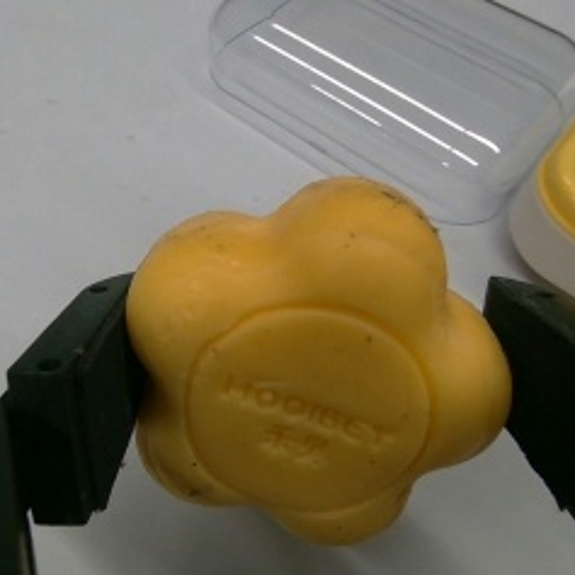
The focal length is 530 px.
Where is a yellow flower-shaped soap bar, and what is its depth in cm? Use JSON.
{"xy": [323, 362], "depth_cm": 7.1}
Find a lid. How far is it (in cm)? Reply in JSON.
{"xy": [418, 98], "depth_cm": 21.1}
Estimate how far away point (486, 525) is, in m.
0.132
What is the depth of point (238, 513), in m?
0.131
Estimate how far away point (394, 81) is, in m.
0.215
